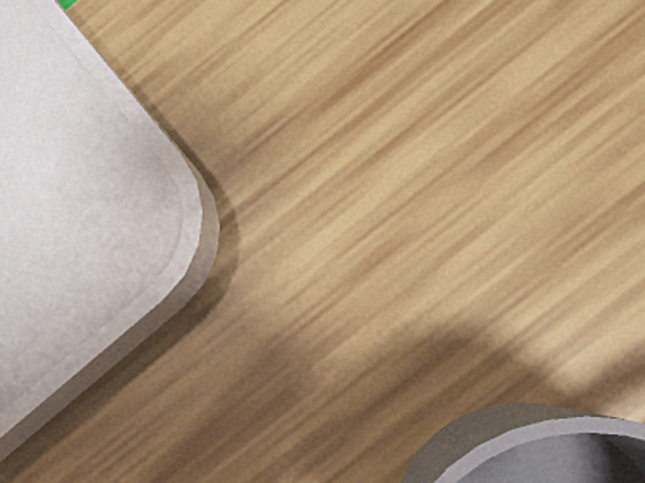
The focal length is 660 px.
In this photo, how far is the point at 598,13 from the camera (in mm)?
228

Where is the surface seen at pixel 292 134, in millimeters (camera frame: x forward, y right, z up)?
(233, -11, 37)

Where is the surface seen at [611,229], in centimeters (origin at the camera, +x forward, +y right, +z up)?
(21.3, 9.0, 0.3)

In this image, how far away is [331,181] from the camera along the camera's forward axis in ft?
0.748

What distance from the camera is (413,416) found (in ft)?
0.686

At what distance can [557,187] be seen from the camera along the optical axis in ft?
0.716

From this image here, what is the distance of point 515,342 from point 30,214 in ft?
0.572

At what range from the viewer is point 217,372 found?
22.0 centimetres

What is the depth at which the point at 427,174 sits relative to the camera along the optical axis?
22.4cm

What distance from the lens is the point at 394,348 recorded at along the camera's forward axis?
214 millimetres

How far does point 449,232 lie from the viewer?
0.219m

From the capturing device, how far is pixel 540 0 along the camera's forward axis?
0.232 meters

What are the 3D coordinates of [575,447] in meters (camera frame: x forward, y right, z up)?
(0.198, 0.075, -0.061)
